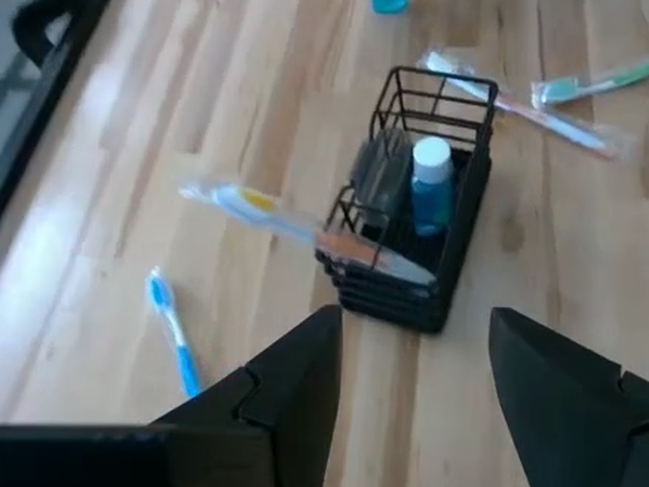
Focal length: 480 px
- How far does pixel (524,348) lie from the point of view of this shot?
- around 81 mm
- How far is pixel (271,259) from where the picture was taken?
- around 402 mm
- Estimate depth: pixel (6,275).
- around 455 mm
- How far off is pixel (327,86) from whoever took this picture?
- around 473 mm
